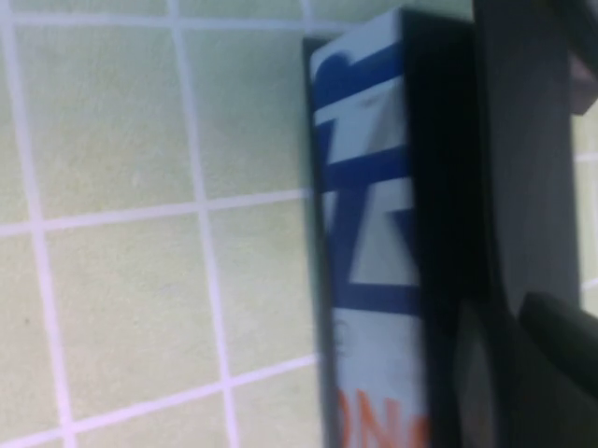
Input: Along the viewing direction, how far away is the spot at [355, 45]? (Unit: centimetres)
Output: ~14.7 centimetres
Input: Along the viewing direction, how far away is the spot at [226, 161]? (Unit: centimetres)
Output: ~15.5 centimetres
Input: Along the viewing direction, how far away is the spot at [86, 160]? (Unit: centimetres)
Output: ~13.9 centimetres
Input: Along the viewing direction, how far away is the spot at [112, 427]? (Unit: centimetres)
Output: ~14.0 centimetres
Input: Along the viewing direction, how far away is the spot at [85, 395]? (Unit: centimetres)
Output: ~13.7 centimetres
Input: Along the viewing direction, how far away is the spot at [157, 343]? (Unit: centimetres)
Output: ~14.5 centimetres
